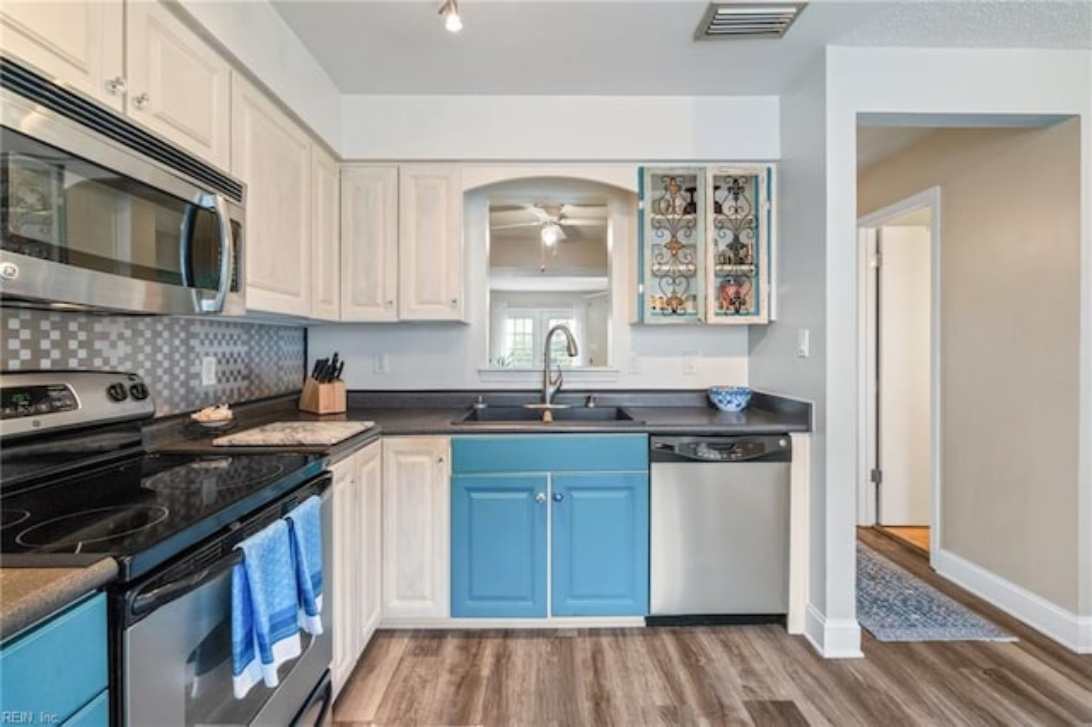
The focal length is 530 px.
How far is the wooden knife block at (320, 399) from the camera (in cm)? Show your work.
Edges: (299, 397), (346, 397)
True span: about 23.2 cm
Span in pixels = 346 - 299 = 47 px
Distance from the camera = focal length * true span / span in pixels = 530 * 23.2 / 47 = 261.6 cm
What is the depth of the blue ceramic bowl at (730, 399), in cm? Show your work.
Edges: (707, 396), (752, 396)
True span: about 23.1 cm
Span in pixels = 752 - 707 = 45 px
Distance from the camera = focal length * true span / span in pixels = 530 * 23.1 / 45 = 272.1 cm
